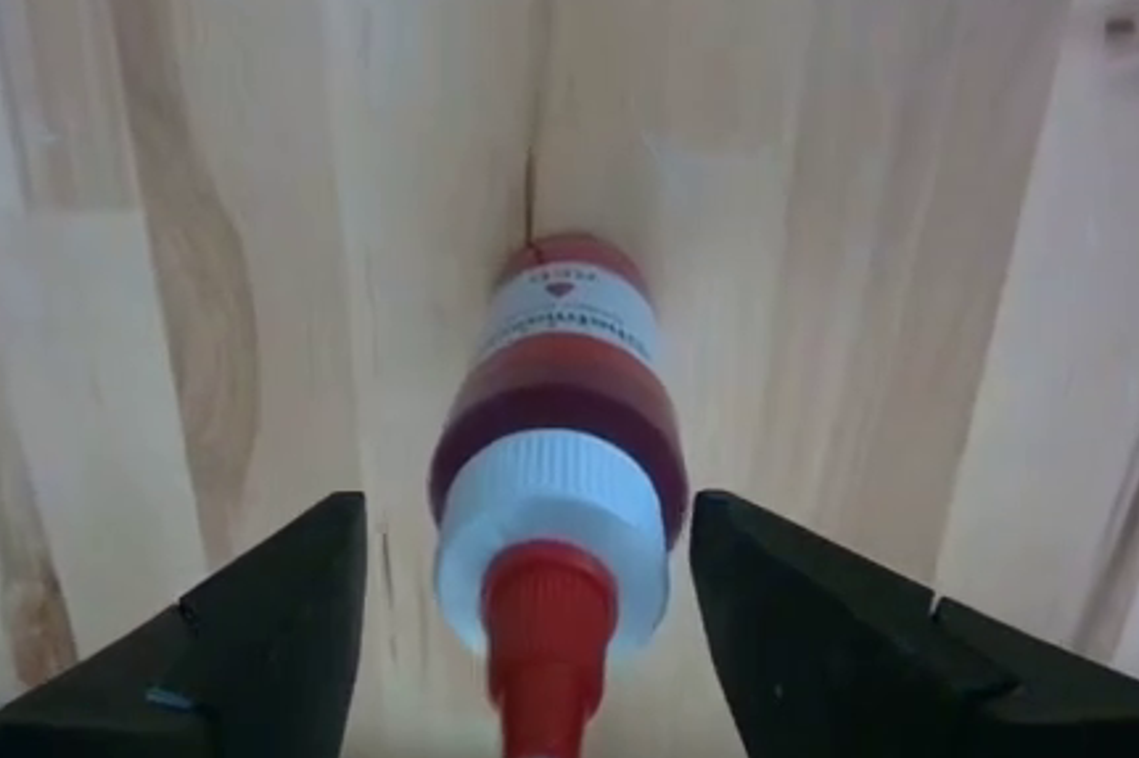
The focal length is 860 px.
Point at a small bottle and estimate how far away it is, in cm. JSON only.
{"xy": [556, 466], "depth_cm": 9.7}
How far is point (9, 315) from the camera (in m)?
0.203
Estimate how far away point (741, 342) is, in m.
0.181
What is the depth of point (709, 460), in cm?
19.3
